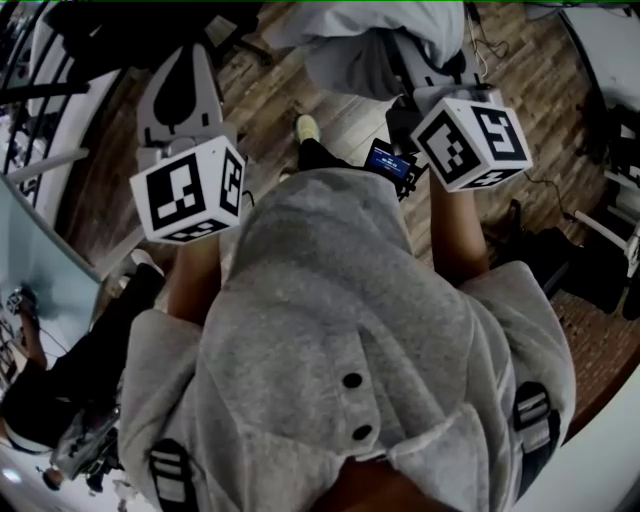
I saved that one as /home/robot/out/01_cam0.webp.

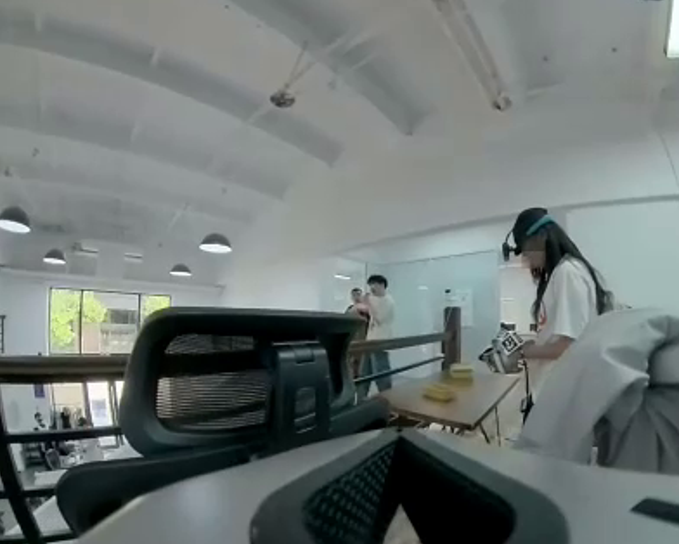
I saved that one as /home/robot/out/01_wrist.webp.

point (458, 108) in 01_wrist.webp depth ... 2.69 m.
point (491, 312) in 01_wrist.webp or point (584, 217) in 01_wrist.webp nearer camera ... Point (584, 217) in 01_wrist.webp.
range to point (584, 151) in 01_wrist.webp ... 1.64 m.
